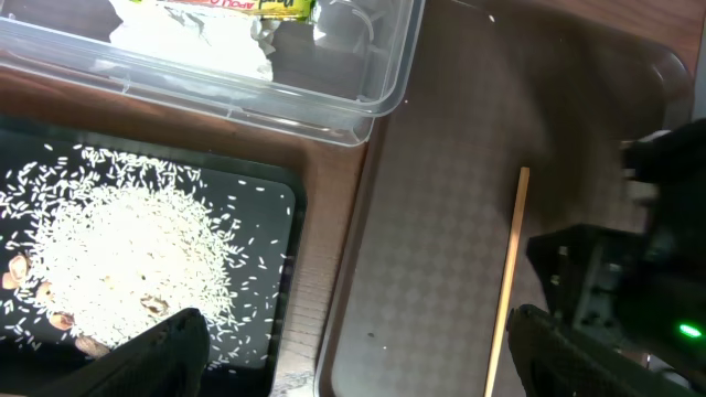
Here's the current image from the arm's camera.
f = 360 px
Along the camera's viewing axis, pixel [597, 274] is 0.198 m out.
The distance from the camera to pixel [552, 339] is 0.077 m.
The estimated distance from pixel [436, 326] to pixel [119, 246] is 0.277 m.
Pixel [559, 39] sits 0.346 m from the camera.
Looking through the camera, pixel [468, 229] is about 0.327 m away.
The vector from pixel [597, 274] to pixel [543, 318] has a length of 0.147 m.
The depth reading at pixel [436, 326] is 0.321 m.
